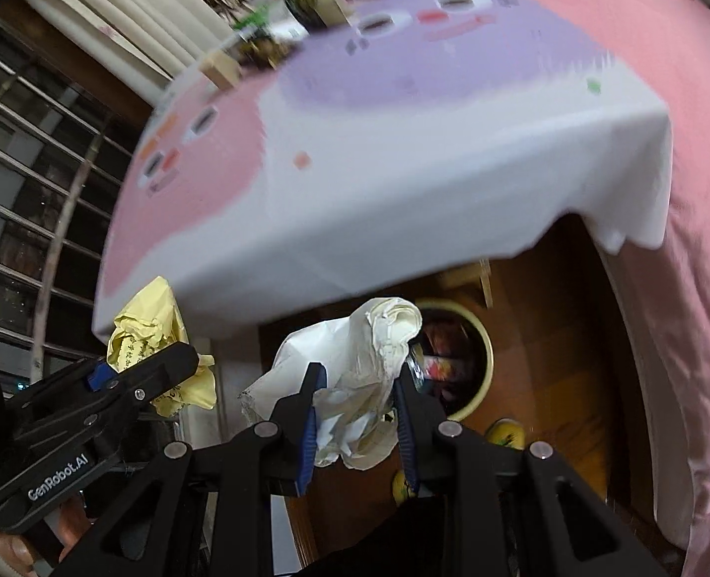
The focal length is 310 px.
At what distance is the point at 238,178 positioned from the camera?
0.826ft

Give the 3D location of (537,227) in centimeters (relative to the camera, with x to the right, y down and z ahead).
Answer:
(16.5, -5.6, 23.7)

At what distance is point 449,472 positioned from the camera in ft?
0.21

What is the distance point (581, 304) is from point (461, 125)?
2.426 ft

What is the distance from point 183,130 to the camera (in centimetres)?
36.7

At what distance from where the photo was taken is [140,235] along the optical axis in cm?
31.8

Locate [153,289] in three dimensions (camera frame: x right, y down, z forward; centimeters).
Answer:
(-11.0, 0.1, 14.1)

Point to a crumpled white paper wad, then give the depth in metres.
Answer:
(367, 368), 0.101 metres

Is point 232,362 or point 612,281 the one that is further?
point 232,362

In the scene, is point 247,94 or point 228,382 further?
point 228,382

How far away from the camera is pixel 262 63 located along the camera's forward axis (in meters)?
0.31

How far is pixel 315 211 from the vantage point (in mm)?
203

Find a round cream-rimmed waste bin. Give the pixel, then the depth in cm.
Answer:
[484, 374], 51.4 cm

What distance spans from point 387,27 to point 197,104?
0.33 meters

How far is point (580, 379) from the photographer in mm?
608

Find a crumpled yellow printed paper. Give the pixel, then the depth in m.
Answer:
[144, 334], 0.127 m

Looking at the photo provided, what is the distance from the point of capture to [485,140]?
166mm

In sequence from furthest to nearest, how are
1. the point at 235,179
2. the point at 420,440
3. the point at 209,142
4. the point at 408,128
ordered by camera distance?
the point at 209,142 > the point at 235,179 > the point at 408,128 > the point at 420,440

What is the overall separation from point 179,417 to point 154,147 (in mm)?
630

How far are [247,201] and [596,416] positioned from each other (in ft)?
2.89
